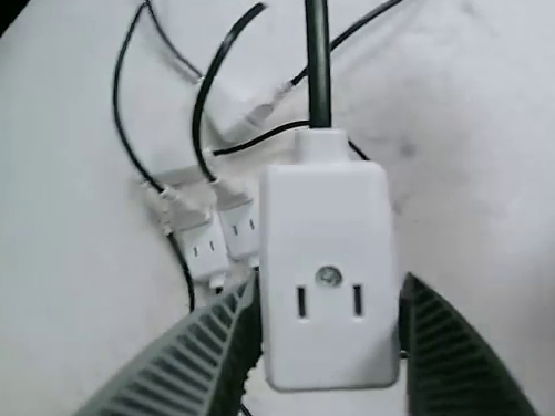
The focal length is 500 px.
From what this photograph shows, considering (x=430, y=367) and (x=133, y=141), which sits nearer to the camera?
(x=430, y=367)

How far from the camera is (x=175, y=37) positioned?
0.36m

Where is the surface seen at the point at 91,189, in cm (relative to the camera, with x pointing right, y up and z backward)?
(-13.2, 1.3, -36.0)

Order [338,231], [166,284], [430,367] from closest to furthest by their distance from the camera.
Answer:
[430,367], [338,231], [166,284]

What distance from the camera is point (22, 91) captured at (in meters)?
0.38

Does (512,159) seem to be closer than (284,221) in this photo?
No

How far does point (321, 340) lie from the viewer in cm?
11.8

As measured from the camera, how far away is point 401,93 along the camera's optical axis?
31.6 cm

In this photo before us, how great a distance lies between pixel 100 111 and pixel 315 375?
0.997 ft

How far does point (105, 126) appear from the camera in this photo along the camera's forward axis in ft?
1.19

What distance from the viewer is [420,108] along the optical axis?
31.2 centimetres

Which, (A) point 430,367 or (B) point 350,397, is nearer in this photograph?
(A) point 430,367

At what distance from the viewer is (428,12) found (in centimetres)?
31.8

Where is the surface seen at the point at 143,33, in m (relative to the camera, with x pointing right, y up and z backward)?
(-0.097, 0.126, -0.364)

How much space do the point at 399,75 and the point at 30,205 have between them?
27.5 cm

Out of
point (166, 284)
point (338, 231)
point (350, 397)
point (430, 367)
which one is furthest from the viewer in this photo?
point (166, 284)

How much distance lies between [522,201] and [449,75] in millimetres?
88

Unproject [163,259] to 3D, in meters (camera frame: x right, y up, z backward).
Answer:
(-0.076, -0.034, -0.339)

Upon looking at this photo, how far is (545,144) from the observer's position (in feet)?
0.96

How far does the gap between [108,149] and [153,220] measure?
6.4 centimetres

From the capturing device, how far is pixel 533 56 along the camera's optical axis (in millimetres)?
300

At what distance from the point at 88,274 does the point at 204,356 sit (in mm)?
277

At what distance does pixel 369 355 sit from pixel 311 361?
1.3 cm
